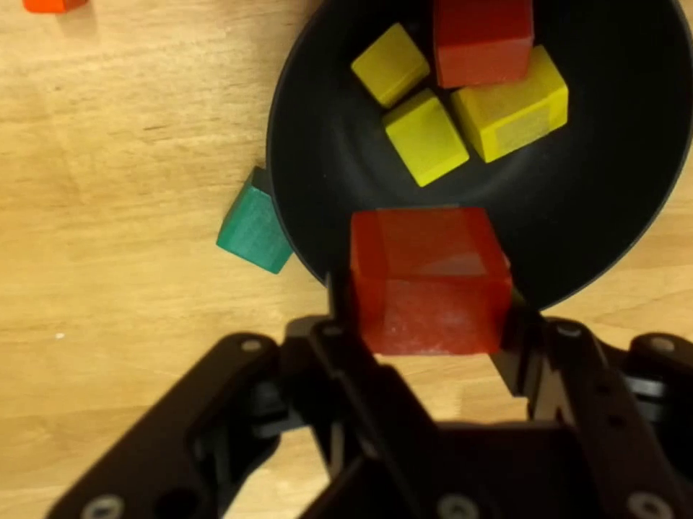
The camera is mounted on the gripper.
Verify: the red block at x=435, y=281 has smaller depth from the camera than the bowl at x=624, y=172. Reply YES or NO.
YES
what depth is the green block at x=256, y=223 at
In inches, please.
Around 10.5 inches
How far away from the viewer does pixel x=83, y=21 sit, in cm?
Around 24.1 centimetres
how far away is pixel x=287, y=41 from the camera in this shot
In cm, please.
Around 25.1 centimetres
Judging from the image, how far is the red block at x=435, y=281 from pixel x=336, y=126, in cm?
Around 14.8 centimetres
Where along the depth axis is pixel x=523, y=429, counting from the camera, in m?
Around 0.097 metres
